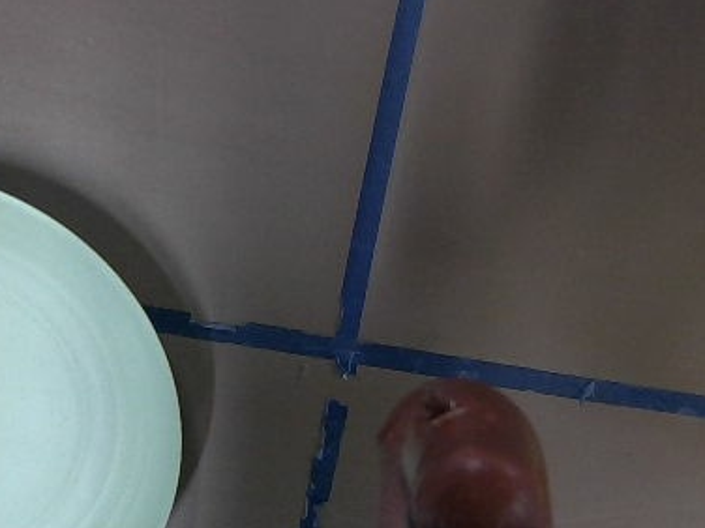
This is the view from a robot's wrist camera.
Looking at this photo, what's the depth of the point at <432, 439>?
That's 17.9 centimeters.
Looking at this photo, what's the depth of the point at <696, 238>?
That's 36.4 centimeters.
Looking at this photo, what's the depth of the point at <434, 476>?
That's 16.5 centimeters.
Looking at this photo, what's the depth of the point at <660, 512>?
That's 38.5 centimeters.
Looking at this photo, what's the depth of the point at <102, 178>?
That's 34.1 centimeters.
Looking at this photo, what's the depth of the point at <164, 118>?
That's 33.9 centimeters.
